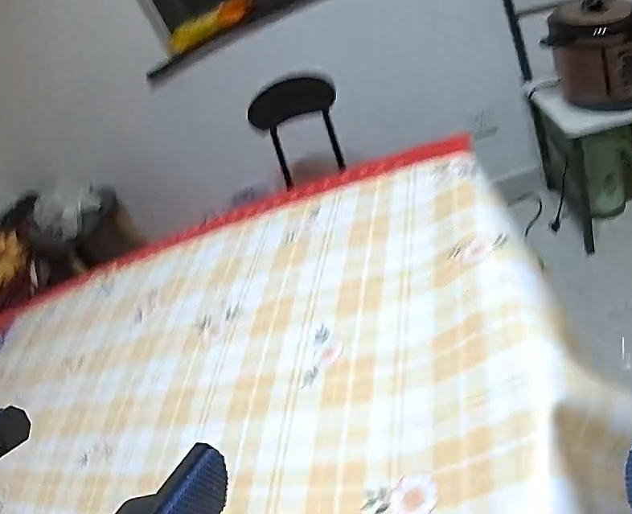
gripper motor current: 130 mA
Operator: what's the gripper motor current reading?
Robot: The gripper motor current reads 130 mA.
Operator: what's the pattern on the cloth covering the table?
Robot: It has a yellow and white check with printed flowers.
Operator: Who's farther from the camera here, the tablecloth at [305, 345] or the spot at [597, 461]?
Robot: The tablecloth at [305, 345].
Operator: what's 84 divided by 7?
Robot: It's 12
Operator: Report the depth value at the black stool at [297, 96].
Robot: ~1.178 meters.
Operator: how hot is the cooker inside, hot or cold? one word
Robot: Unknown
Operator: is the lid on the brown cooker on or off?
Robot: The lid is on the cooker.
